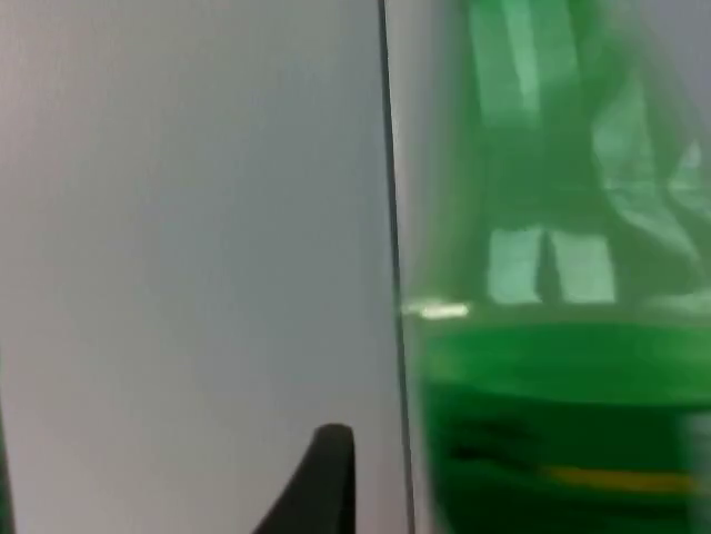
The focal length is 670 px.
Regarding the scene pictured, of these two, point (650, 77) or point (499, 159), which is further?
point (499, 159)

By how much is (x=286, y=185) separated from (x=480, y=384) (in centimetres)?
11.3

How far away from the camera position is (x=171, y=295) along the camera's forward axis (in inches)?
12.38

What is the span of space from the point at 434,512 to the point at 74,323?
197 mm

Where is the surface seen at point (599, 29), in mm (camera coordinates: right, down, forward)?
(83, -87, 233)

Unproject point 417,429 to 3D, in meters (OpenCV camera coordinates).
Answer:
(0.026, 0.059, 0.277)

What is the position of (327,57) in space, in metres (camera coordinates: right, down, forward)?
(-0.011, -0.090, 0.267)

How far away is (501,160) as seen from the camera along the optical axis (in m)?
0.25

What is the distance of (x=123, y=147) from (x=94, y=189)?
2.7 centimetres

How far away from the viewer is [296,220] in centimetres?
28.3

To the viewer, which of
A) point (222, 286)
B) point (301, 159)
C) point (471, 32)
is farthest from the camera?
point (222, 286)

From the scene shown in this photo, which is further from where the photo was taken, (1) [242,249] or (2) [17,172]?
(2) [17,172]

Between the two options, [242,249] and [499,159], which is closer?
[499,159]

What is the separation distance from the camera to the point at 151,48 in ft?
0.98

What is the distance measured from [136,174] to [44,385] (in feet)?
0.42

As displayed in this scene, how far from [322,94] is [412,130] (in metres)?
0.04

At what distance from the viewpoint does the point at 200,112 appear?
29.3cm

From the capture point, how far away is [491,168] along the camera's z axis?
0.822 feet

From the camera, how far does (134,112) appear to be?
30.6 centimetres

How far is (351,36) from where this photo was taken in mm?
262

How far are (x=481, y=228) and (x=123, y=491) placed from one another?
22.5cm

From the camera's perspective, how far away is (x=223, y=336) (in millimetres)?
307

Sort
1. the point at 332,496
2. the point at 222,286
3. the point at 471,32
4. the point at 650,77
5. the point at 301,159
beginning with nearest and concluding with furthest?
1. the point at 332,496
2. the point at 650,77
3. the point at 471,32
4. the point at 301,159
5. the point at 222,286
